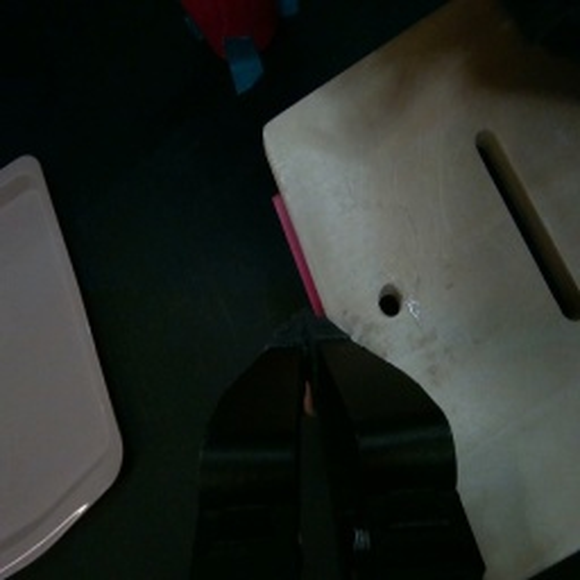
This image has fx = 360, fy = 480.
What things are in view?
A black gripper, a pale wooden board with a slot and a hole, a thin pink item, a pale tray, and a red object with blue pieces on it are on a dark surface.
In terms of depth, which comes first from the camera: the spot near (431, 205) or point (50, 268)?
The spot near (431, 205).
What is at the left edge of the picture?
A pale tray with rounded corners
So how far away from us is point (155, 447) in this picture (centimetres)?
Approx. 24.0 centimetres.
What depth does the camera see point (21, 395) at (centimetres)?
Approx. 25.8 centimetres.
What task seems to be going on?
The gripper seems to be reaching for or handling the thin pink item at the edge of the wooden board.
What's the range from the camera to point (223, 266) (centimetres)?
Approx. 25.8 centimetres.
